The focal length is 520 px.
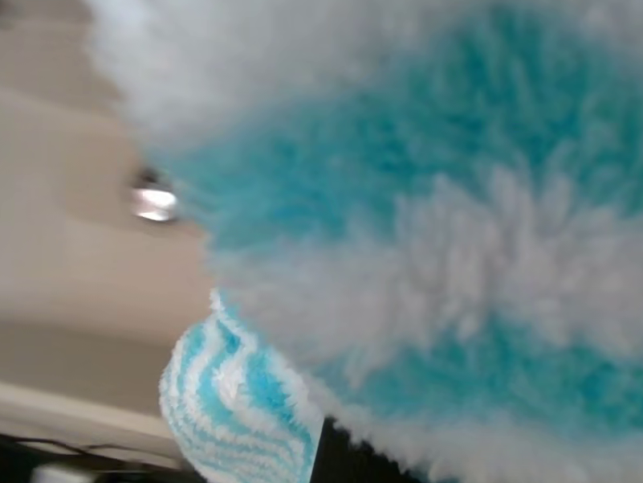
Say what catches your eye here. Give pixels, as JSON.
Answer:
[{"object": "towel", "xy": [502, 210]}]

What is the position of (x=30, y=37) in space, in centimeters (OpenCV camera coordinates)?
(-26.2, -18.4, 50.5)

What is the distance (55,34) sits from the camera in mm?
497

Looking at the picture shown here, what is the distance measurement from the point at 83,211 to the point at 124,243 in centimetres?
6.1

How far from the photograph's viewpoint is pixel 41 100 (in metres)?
0.557

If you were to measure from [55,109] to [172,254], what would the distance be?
7.44 inches

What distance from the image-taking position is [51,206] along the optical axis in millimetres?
606

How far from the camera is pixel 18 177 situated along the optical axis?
61.3cm

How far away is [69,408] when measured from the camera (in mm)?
491

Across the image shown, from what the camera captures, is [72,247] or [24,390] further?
[72,247]

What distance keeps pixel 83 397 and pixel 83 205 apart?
0.702 ft

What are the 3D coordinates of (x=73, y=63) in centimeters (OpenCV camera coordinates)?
(-21.6, -15.6, 48.6)

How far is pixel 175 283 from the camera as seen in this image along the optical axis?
1.826ft

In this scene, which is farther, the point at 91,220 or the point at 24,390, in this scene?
the point at 91,220

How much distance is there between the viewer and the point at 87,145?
1.986ft

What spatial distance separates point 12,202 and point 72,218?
0.070m

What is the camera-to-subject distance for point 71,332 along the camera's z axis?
57.4cm
